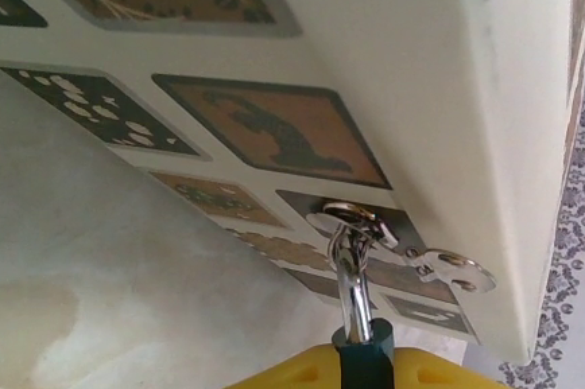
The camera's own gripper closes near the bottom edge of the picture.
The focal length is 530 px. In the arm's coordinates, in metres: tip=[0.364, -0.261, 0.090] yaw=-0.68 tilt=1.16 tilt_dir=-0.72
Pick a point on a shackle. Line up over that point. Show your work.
Shackle: pixel (351, 240)
Spot straight below the gripper: (74, 270)
Gap right in the image ≈ 0.011 m
Gap up in the image ≈ 0.019 m
Image right, in the arm's axes = (cos(yaw), sin(yaw)) = (cos(-0.68), sin(-0.68)) = (0.778, -0.629)
Image up, in the arm's axes = (-sin(yaw), cos(yaw)) = (0.629, 0.778)
Move = gap right * image right + gap up * image up = 0.011 * (0.778, -0.629) + 0.019 * (0.629, 0.778) = (0.021, 0.008) m
New position = tip + move = (0.364, -0.261) + (0.021, 0.008) = (0.385, -0.253) m
Length of the move = sqrt(0.021^2 + 0.008^2) = 0.022 m
Already lined up (within 0.02 m)? 0.022 >= 0.02, so no
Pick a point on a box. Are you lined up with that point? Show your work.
Box: pixel (387, 18)
Spot straight below the gripper: (74, 270)
Gap right in the image ≈ -0.014 m, after correcting for the viewing angle (in raw pixels, the point is right of the landing spot)
Gap up in the image ≈ 0.066 m
Image right, in the arm's axes = (cos(yaw), sin(yaw)) = (cos(-0.68), sin(-0.68)) = (0.778, -0.629)
Image up, in the arm's axes = (-sin(yaw), cos(yaw)) = (0.629, 0.778)
Move = gap right * image right + gap up * image up = -0.014 * (0.778, -0.629) + 0.066 * (0.629, 0.778) = (0.031, 0.060) m
New position = tip + move = (0.364, -0.261) + (0.031, 0.060) = (0.395, -0.201) m
Length of the move = sqrt(0.031^2 + 0.060^2) = 0.068 m
Lined up (within 0.02 m)? 0.068 >= 0.02, so no
